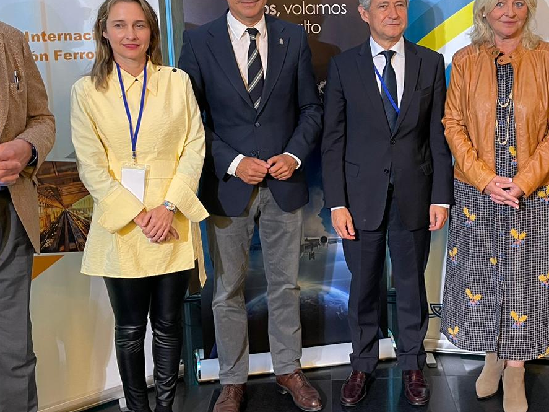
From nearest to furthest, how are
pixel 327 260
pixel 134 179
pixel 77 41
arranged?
pixel 134 179 → pixel 77 41 → pixel 327 260

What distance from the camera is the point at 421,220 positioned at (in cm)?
289

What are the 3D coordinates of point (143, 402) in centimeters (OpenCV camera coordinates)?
(-52, 80, 282)

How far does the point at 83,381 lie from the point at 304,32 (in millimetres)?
1900

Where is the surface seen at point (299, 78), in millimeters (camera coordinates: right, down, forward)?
(115, -566, 2892)

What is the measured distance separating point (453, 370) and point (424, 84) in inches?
59.8

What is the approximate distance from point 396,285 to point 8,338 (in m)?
1.58

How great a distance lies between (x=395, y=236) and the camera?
9.61 feet

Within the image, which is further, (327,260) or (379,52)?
(327,260)

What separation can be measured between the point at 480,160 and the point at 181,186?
1242 millimetres

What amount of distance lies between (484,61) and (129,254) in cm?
164

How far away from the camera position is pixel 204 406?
126 inches

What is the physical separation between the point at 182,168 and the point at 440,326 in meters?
1.70

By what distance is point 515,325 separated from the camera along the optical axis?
2.80m

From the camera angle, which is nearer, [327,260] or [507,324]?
[507,324]

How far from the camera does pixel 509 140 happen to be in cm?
266

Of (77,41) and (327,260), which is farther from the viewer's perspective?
(327,260)

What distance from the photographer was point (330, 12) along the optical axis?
3.34 m

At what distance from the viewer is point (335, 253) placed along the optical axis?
11.8 feet

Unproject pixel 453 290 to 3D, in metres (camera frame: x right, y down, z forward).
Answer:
(0.82, 0.39, 2.95)

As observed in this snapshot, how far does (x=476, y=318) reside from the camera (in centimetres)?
286

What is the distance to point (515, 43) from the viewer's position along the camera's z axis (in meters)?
2.65

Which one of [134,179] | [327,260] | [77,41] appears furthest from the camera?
[327,260]
